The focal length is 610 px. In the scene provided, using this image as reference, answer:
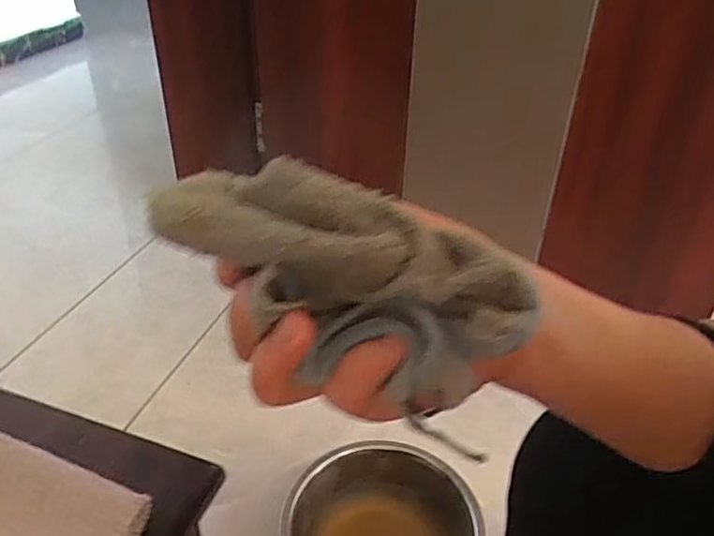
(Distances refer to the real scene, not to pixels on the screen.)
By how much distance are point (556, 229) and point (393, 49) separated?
1.723 feet

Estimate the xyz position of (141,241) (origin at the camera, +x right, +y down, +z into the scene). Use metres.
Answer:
(-0.351, -0.043, 0.987)

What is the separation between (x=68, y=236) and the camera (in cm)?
109.1

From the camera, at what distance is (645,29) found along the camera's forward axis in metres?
0.782

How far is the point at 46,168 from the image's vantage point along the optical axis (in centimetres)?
118.7

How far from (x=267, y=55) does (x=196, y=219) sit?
67.5 cm

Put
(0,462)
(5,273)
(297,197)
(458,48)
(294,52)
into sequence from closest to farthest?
(297,197)
(0,462)
(458,48)
(294,52)
(5,273)

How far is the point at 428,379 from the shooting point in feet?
0.685

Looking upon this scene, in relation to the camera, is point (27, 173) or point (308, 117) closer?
point (308, 117)

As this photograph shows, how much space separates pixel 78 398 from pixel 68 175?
51.1 centimetres

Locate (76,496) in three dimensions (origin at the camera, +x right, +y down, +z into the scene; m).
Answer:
(-0.131, 0.107, 0.283)

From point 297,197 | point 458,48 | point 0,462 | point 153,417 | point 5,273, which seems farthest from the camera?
point 5,273

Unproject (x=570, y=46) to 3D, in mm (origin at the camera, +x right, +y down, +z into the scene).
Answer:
(307, -319, 875)

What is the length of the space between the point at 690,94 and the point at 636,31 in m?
0.169

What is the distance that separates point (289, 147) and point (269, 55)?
23.9 centimetres

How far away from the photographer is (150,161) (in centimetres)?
112.5

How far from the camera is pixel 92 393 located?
849mm

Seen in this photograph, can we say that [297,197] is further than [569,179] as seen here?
No

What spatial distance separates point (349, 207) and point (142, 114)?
1284 mm

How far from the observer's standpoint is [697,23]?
2.651 feet

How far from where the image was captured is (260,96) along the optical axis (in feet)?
3.027

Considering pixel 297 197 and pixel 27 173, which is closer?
pixel 297 197

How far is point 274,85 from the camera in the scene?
883 millimetres
